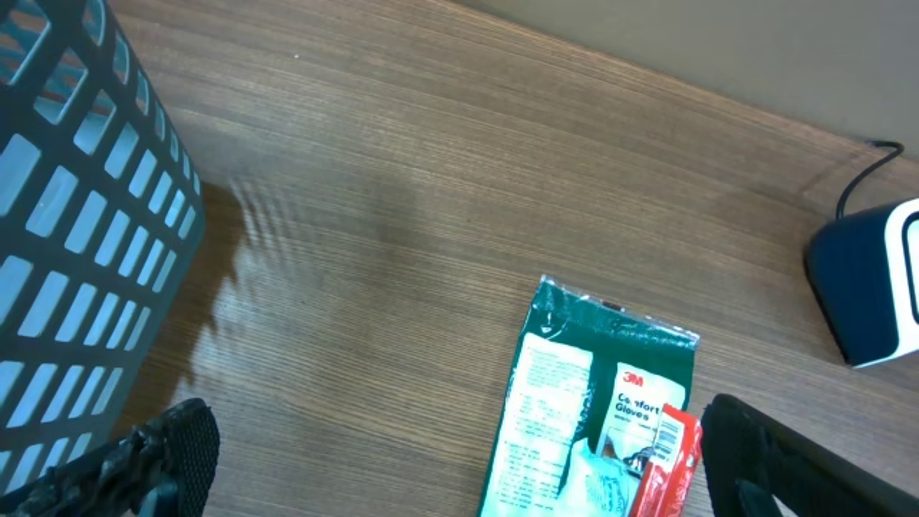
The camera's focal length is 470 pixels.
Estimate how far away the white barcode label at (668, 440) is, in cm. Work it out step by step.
Real size ≈ 3.4 cm
Endpoints: (662, 467), (674, 419)
Size in pixels = √((674 − 662)² + (467 − 419)²) = 49 px
Depth = focal length × real size / size in pixels = 470 × 3.4 / 49 = 32.6 cm
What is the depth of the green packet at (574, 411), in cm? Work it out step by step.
Real size ≈ 11.2 cm
Endpoints: (507, 394), (655, 433)
Size in pixels = √((655 − 507)² + (433 − 394)²) = 153 px
Depth = focal length × real size / size in pixels = 470 × 11.2 / 153 = 34.4 cm
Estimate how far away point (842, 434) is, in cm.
36.7
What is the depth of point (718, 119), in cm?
44.0
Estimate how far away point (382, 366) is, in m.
0.334
